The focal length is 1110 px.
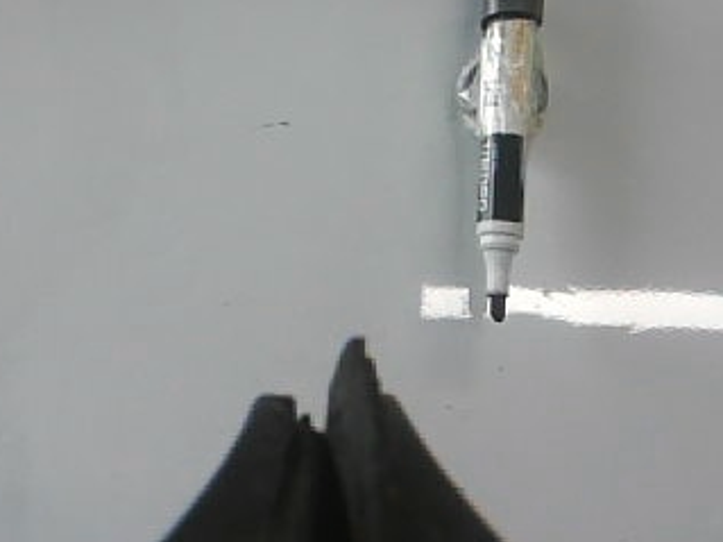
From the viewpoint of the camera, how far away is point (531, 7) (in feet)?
1.148

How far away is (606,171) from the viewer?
370 millimetres

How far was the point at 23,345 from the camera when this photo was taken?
36.3 centimetres

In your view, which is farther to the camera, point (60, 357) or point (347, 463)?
point (60, 357)

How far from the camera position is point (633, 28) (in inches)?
14.80

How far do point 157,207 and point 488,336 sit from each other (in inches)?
4.62

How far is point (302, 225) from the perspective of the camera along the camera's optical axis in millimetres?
368

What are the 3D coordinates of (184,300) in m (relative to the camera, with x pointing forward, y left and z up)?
(0.365, 0.058, -0.010)

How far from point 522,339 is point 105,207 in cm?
14.4

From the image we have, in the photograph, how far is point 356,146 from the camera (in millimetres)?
371

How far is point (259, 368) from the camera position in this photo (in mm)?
362

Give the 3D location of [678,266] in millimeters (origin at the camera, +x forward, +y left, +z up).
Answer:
(367, -103, 2)

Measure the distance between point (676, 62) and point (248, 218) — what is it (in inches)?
6.02

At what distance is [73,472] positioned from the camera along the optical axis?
1.175 ft

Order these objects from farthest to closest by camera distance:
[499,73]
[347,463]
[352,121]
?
1. [352,121]
2. [499,73]
3. [347,463]

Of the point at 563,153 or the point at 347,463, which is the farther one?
the point at 563,153

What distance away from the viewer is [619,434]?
1.183ft

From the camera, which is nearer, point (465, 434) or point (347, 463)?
point (347, 463)

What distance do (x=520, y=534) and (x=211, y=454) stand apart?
101mm

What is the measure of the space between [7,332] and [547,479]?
18.1 cm

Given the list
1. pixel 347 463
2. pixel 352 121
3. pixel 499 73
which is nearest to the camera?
pixel 347 463

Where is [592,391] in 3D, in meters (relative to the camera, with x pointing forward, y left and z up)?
(0.362, -0.074, -0.038)

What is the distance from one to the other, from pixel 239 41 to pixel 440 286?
108 millimetres
